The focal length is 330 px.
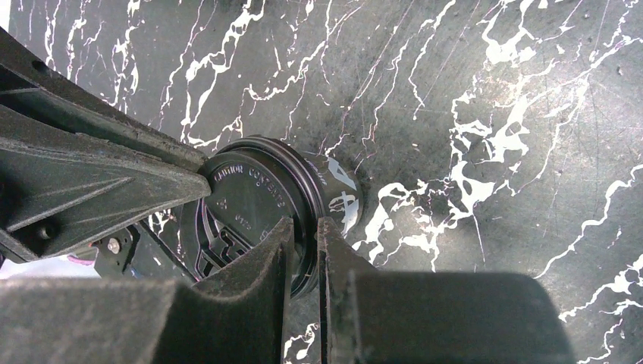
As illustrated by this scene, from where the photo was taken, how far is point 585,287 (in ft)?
0.612

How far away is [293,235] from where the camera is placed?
14.7 cm

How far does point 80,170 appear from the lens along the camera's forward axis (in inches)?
5.26

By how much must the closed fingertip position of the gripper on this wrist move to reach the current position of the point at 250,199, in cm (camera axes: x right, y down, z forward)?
(-2.6, -1.1, 0.9)

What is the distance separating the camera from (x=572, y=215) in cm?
18.4

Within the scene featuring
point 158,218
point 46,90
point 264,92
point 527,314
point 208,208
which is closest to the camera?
point 527,314

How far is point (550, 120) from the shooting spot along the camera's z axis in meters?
0.183

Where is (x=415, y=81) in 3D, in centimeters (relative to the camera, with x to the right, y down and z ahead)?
(6.1, -6.8, 21.4)

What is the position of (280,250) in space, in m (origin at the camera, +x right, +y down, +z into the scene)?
(-0.013, 0.021, 0.105)

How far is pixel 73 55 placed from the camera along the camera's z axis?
395mm

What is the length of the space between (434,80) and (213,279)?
0.608 feet

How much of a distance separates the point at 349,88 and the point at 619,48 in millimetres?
148

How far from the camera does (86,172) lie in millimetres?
135

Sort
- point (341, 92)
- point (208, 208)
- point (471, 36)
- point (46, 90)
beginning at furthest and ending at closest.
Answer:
point (341, 92) → point (471, 36) → point (208, 208) → point (46, 90)

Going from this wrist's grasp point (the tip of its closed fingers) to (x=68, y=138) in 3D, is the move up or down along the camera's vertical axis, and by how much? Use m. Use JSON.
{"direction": "up", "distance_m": 0.036}

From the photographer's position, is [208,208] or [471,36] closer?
[208,208]

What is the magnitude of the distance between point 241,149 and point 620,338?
0.232 meters

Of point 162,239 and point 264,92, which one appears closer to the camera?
point 264,92

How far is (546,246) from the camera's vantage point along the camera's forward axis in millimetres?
193

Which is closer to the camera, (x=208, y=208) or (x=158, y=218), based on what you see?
(x=208, y=208)

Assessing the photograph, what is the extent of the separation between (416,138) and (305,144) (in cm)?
8.6

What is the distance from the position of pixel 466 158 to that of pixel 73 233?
0.218 m

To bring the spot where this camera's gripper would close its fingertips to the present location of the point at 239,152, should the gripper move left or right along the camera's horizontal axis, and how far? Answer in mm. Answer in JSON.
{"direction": "left", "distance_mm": 31}

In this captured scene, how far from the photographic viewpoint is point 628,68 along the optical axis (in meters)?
0.165

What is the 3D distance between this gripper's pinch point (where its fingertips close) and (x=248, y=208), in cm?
3.1

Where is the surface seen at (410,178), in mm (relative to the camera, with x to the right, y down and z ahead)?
(60, -5, 225)

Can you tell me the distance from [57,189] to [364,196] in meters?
0.178
